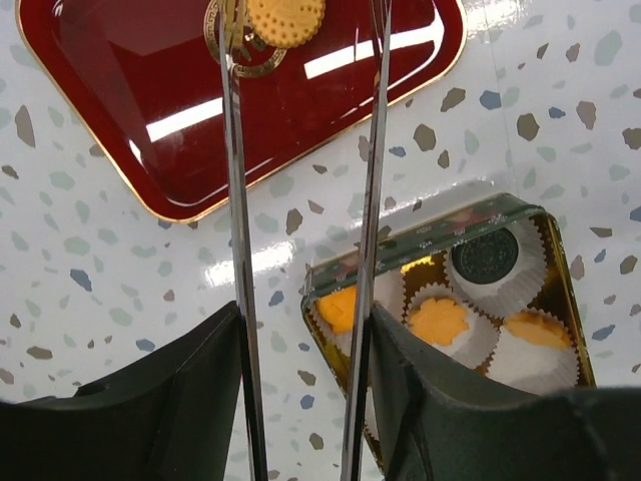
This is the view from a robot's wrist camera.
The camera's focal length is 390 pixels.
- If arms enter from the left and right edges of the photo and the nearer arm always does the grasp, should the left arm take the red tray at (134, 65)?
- yes
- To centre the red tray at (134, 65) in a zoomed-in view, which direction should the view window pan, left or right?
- left
